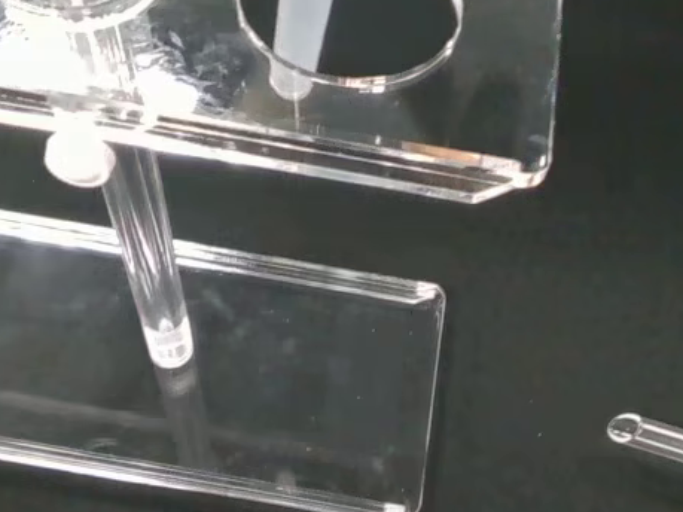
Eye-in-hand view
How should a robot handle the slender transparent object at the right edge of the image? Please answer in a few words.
Gently, with light grip force.
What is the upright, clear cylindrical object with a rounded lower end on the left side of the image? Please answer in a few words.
A transparent test tube.
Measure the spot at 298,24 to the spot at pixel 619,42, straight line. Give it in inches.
A string stretched from the spot at 298,24 to the spot at pixel 619,42 would measure 12.4 inches.
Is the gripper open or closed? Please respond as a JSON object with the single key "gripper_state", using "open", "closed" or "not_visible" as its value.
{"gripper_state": "not_visible"}
